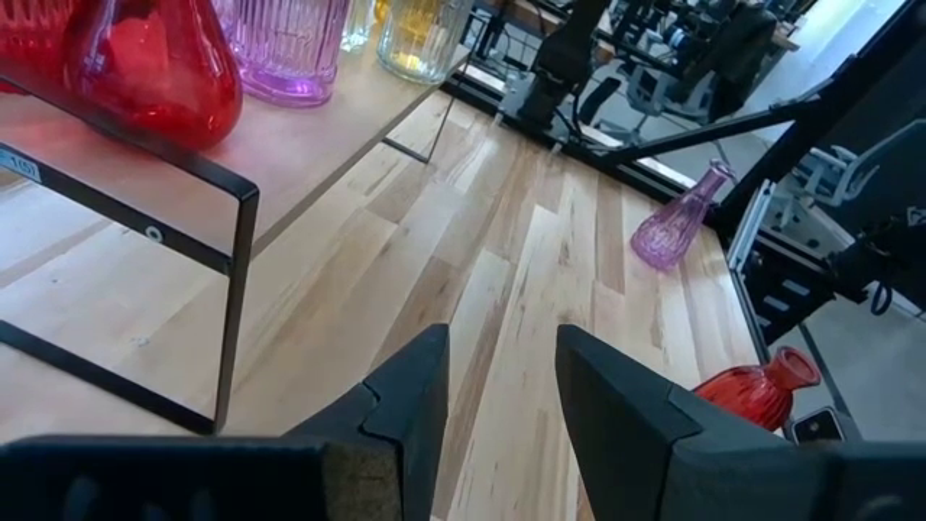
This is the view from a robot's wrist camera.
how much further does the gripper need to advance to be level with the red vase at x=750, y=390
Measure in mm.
236 millimetres from the fingertips.
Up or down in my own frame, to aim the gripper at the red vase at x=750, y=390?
Go down.
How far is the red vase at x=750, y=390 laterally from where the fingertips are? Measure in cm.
About 22.8 centimetres to the right.
